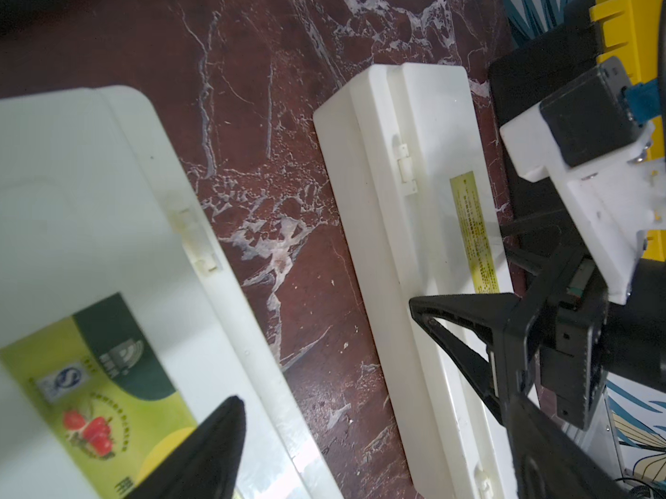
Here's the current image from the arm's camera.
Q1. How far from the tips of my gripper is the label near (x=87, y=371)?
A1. 0.091 metres

